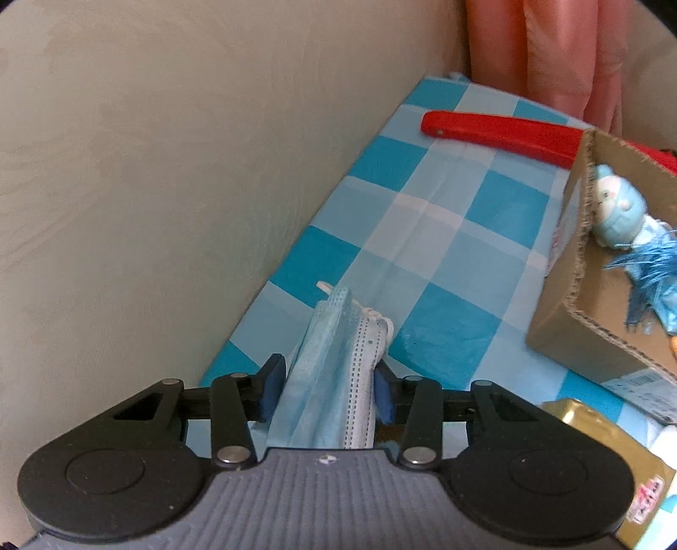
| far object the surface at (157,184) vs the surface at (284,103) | surface at (284,103) |
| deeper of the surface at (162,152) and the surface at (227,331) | surface at (227,331) |
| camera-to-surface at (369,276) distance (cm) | 21.8 |
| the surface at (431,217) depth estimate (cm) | 21.9 |
